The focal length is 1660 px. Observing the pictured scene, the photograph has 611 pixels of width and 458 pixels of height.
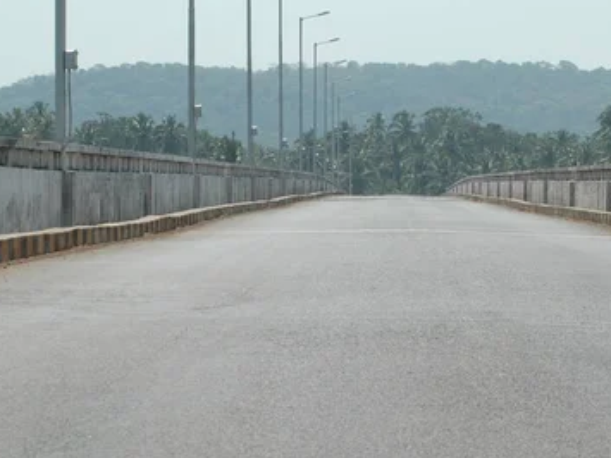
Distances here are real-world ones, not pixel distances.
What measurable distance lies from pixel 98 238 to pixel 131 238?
226 centimetres

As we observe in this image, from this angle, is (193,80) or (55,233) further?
(193,80)

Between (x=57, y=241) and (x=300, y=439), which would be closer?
(x=300, y=439)

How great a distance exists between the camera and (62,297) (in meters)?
14.3

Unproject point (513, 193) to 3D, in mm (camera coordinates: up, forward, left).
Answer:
(1394, 65247, -8229)

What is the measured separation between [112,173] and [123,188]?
0.81m

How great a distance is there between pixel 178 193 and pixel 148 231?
7721 millimetres

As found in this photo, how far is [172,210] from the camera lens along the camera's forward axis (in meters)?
36.3

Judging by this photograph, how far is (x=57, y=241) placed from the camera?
2263cm

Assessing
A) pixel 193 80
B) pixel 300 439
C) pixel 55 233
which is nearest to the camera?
pixel 300 439

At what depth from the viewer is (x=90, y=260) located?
19.8 meters

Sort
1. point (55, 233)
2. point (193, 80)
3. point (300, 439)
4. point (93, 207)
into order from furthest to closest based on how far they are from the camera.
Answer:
point (193, 80), point (93, 207), point (55, 233), point (300, 439)

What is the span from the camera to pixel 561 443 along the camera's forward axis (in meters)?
6.93

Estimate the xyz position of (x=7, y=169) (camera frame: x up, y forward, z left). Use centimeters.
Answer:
(77, 2172, 386)

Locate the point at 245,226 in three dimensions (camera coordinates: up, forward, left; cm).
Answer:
(5, 3350, 121)

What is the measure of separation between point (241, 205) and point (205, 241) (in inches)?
903

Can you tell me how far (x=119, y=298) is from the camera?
14.0 m

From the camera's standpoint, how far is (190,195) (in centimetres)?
3934

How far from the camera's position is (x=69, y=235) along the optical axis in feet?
76.8

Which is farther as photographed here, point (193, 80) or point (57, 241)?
point (193, 80)

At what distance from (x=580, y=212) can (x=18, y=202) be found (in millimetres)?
21588

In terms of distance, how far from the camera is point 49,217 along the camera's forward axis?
24066mm

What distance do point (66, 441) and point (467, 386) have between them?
2.37 m
